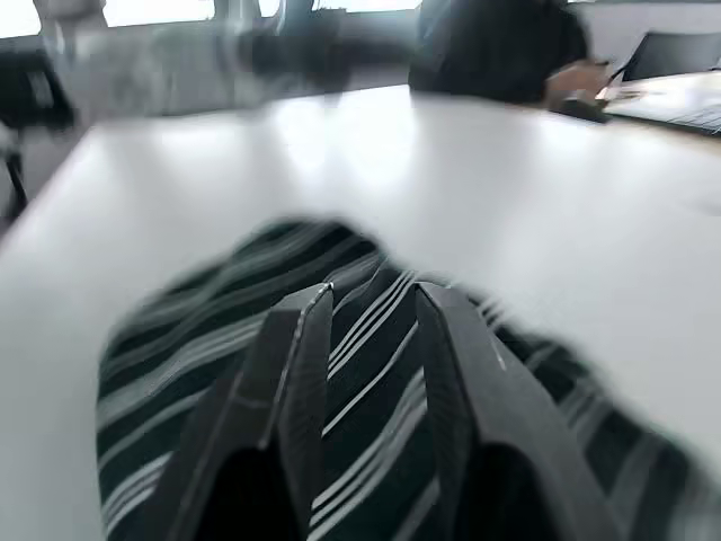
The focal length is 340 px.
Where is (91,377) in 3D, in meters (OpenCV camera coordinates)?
(-0.154, 0.052, 0.193)

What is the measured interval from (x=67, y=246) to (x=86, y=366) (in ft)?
0.66

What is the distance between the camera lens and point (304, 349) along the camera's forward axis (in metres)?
0.07

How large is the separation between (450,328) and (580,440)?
121 millimetres

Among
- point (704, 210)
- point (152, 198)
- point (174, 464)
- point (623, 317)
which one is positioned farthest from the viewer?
point (152, 198)

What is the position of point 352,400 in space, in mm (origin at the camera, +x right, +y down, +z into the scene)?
(-6, 55, 160)

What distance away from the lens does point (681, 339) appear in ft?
0.63

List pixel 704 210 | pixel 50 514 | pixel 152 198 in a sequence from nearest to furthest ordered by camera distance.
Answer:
pixel 50 514 → pixel 704 210 → pixel 152 198

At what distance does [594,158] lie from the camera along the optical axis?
1.405 ft

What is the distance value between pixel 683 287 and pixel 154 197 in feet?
1.71

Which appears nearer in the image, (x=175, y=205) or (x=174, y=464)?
(x=174, y=464)

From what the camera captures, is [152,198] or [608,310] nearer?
[608,310]

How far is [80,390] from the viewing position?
18.6 cm

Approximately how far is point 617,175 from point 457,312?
1.380ft

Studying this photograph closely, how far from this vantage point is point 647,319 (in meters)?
0.21

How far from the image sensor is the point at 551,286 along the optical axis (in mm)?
237

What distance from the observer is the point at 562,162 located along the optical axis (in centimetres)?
42.6

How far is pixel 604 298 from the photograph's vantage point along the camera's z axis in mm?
226

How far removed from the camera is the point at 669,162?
15.80 inches

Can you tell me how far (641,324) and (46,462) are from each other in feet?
1.05

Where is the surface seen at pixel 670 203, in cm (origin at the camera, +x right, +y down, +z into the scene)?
(28.7, -7.6, 32.0)

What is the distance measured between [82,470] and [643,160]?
1.900 feet
